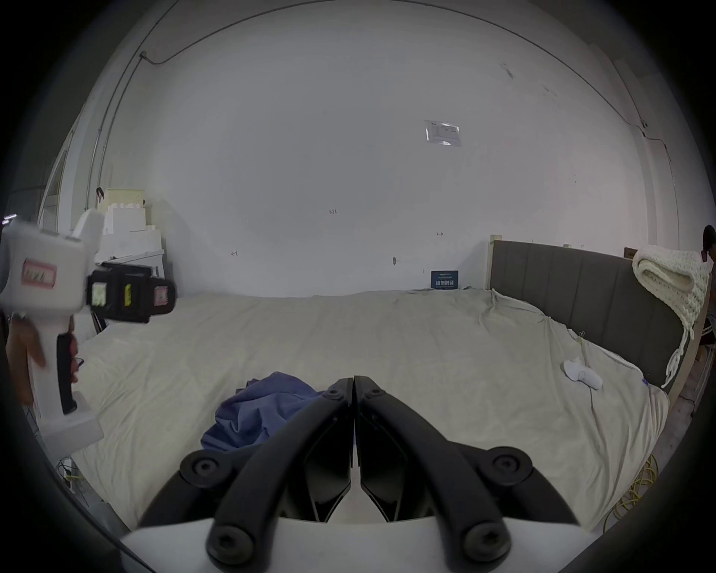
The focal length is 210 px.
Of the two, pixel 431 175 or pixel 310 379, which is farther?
pixel 431 175

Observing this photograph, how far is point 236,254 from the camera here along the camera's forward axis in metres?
1.17

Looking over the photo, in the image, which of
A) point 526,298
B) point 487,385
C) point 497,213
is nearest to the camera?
point 487,385

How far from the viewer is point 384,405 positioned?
0.249 ft

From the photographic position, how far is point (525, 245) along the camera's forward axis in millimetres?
762

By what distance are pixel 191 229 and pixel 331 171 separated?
3.371ft

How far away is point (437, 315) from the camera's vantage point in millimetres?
780

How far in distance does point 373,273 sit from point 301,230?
0.47 metres

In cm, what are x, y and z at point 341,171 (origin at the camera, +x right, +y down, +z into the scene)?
(-9.1, -64.3, 106.2)

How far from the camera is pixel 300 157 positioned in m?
1.04

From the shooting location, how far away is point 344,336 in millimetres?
660

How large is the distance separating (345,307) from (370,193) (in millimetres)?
635

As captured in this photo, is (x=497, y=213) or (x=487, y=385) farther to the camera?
(x=497, y=213)

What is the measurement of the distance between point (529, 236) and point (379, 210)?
105.6cm

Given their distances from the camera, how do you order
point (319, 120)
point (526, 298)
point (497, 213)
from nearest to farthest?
point (526, 298) < point (319, 120) < point (497, 213)

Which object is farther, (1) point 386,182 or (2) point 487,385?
(1) point 386,182

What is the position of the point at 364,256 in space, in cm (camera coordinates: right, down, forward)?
(3.3, -17.3, 117.3)

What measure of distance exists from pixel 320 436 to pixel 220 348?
654 millimetres

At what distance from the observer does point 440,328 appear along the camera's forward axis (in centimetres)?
67.6

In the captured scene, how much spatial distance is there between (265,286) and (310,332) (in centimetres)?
68.5

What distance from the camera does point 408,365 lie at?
0.49 meters

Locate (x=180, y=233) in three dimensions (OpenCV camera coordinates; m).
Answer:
(-1.265, -0.384, 1.133)

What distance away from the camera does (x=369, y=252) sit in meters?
1.17
